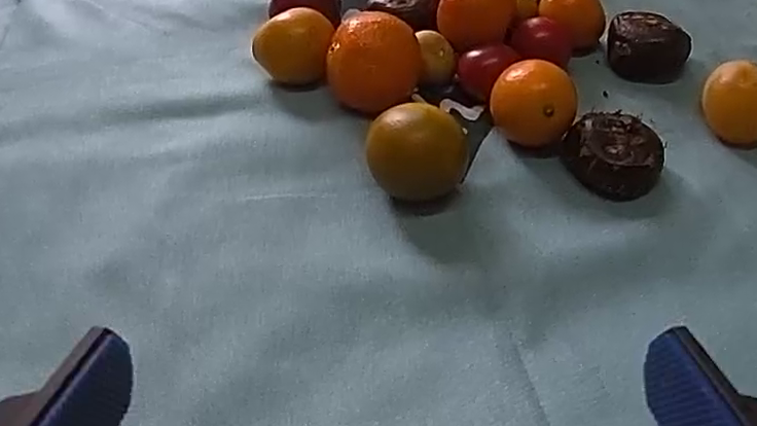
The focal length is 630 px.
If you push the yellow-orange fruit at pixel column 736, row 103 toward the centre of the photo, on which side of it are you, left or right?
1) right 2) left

1) right

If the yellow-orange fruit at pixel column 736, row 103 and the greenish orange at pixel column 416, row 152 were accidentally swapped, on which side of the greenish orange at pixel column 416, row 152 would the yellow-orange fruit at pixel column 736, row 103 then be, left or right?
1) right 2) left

2) left

